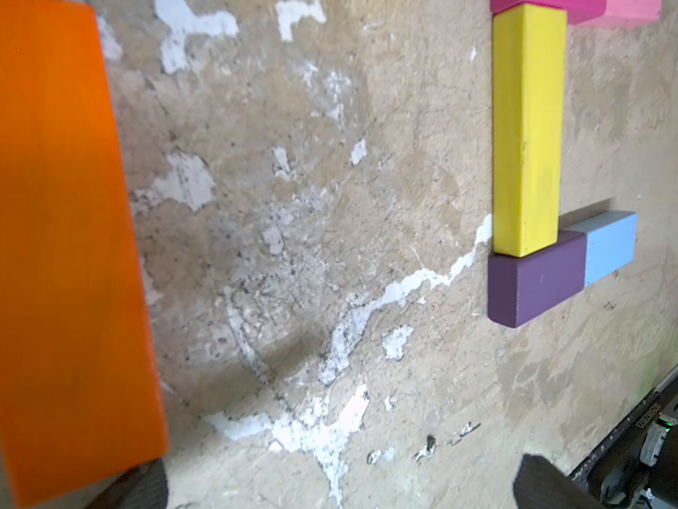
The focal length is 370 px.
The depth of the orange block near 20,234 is 68 mm.
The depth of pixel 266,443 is 117 mm.
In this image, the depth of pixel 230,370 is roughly 107 mm.
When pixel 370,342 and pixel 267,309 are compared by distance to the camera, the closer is pixel 267,309.
